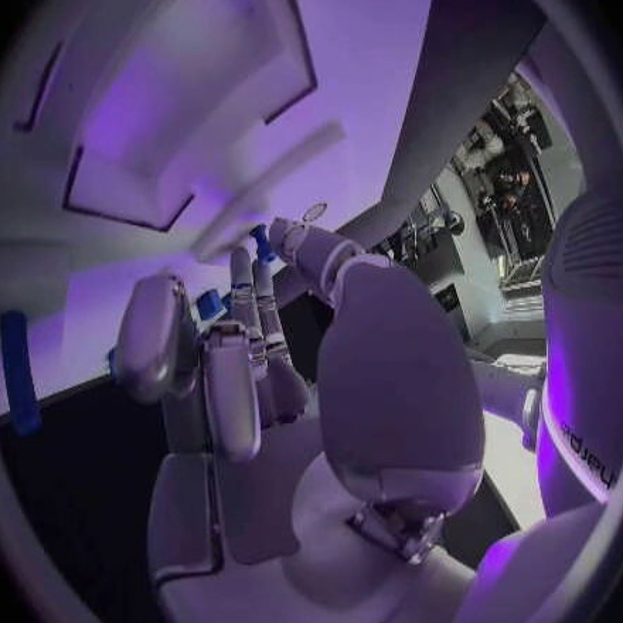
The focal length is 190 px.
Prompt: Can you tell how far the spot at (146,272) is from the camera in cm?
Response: 9.2 centimeters

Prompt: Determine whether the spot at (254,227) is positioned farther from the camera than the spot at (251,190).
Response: yes

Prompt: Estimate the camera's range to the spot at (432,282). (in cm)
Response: 130.7 centimeters

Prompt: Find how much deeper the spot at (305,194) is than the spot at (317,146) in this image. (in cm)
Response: 3.4 centimeters

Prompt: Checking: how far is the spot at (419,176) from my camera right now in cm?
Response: 22.3 centimeters

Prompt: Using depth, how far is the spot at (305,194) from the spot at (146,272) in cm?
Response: 11.5 centimeters

